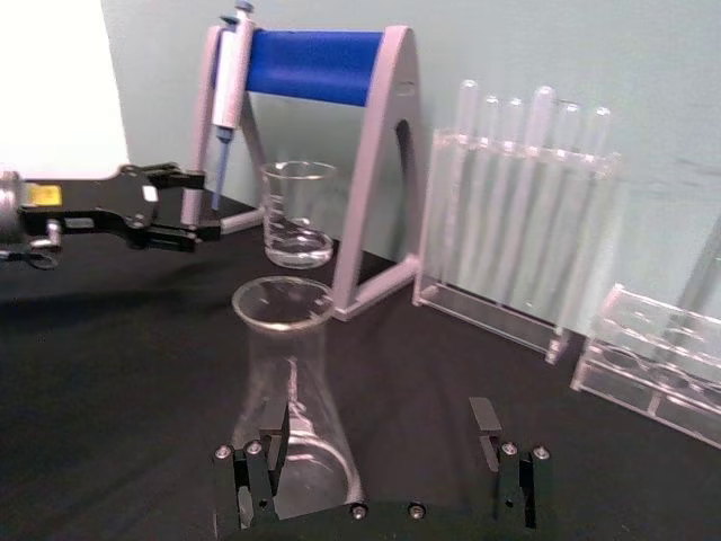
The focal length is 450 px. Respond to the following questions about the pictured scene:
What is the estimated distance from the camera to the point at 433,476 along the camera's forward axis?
11.37 inches

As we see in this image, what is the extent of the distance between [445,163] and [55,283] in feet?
1.439

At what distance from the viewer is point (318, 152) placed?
624mm

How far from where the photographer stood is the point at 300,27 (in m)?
0.573

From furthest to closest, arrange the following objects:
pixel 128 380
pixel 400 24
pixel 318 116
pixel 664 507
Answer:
pixel 318 116 > pixel 400 24 > pixel 128 380 > pixel 664 507

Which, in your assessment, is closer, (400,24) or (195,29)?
(400,24)

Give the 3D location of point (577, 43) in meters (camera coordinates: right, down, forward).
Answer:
(0.188, -0.195, 0.376)

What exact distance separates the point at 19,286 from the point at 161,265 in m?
0.144

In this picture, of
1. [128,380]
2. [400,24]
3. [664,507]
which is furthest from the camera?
[400,24]

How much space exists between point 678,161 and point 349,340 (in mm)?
315

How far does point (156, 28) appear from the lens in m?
0.784

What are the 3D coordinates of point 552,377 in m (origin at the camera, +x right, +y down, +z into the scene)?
(0.170, 0.093, 0.385)

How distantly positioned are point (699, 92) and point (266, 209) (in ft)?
1.386

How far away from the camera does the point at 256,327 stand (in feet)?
0.578

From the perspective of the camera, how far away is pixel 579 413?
0.347m

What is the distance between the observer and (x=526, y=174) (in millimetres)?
433

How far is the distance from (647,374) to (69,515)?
0.436m

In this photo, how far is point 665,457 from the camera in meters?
0.312

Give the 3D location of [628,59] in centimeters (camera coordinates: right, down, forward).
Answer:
(21.9, -17.1, 35.6)

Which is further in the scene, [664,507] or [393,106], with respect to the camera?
[393,106]

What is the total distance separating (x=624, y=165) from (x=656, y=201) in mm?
40

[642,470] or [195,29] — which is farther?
[195,29]

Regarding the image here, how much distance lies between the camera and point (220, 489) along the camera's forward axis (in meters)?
0.128
